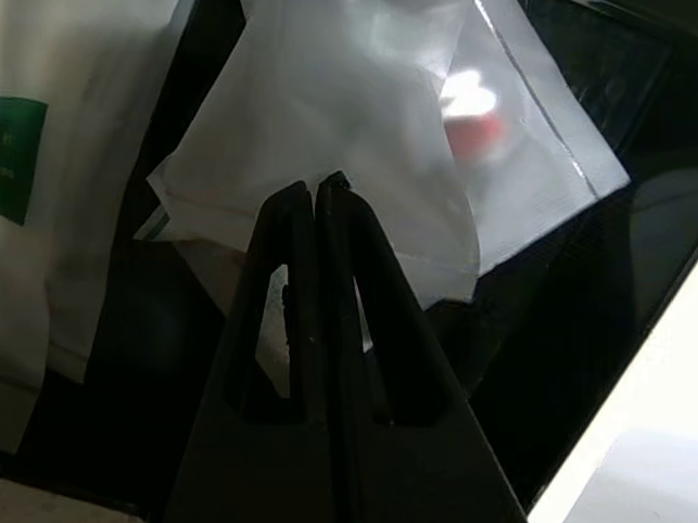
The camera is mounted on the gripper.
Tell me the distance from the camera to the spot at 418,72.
In camera coordinates, the spot at 418,72 has a depth of 0.151 metres.
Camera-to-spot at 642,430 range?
The distance from the camera to the spot at 642,430 comes out to 0.231 metres.
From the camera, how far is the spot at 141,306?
Measured from the camera, the spot at 141,306 is 0.171 metres away.
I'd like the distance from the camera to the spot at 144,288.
From the viewpoint of this photo, the spot at 144,288 is 0.169 metres away.
